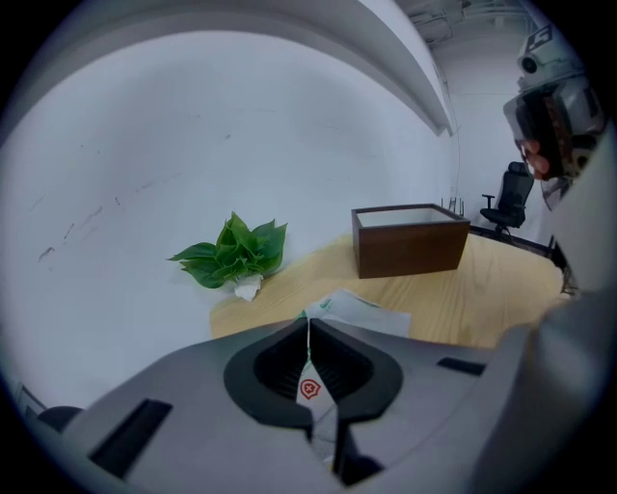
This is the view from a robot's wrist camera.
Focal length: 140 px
Straight-line distance, the pack at pixel (371,312) to point (437,227): 17.7 centimeters.
The distance between the lens and the pack at pixel (371,312) is 14.7 centimeters.
Of point (210,294) and point (385,320), the lower depth value goes to point (385,320).
Point (437,227) is at a depth of 18.9 centimeters.
Out of point (198,265) and point (374,149), closest to the camera is point (198,265).
